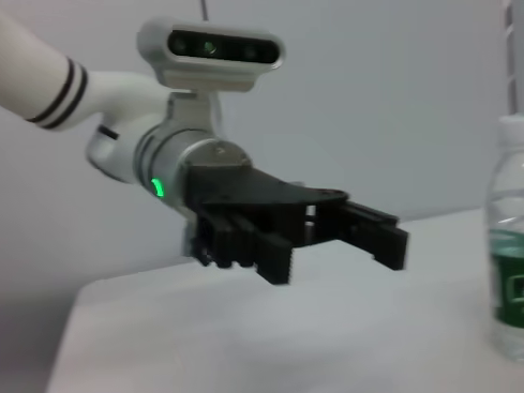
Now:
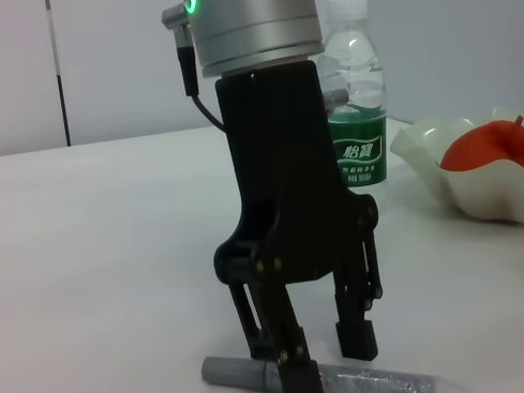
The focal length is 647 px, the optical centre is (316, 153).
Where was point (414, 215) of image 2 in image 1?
out of view
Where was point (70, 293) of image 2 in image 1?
out of view
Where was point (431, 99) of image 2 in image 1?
out of view
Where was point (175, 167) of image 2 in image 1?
[336, 280]
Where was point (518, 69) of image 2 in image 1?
out of view
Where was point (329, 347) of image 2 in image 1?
out of view
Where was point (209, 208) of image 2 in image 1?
[372, 338]
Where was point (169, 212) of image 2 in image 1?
[331, 342]
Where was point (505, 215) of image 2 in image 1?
out of view
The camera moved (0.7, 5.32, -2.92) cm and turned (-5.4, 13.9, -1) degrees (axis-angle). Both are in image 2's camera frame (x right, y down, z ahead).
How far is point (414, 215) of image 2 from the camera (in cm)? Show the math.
In image 1: out of view, so can't triangulate
Estimated depth ~ 53.4 cm
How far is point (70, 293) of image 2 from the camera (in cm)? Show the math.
In image 1: out of view, so can't triangulate
Estimated depth ~ 42.4 cm
